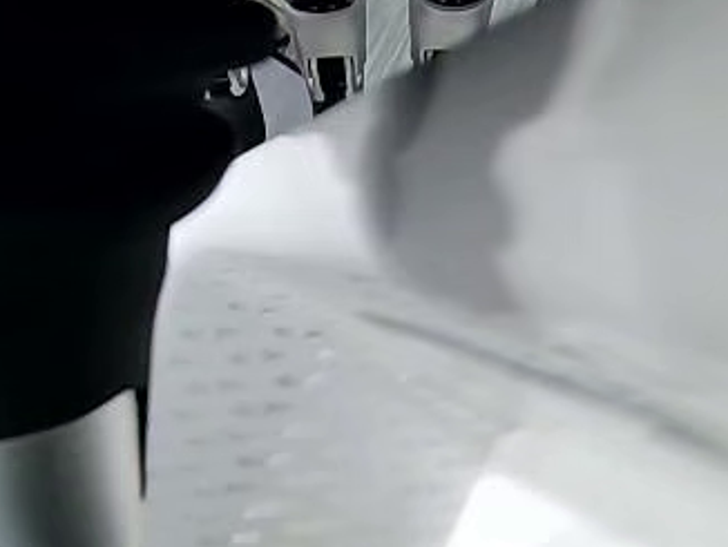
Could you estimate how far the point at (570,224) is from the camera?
13.4 centimetres.

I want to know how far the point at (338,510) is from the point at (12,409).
17.7 centimetres.

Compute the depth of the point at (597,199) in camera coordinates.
12.9 centimetres.

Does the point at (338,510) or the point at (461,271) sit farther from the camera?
The point at (338,510).

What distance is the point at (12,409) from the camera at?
6.3 centimetres.

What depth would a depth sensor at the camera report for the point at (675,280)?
12.8 centimetres.

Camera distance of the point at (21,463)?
6.7 centimetres.

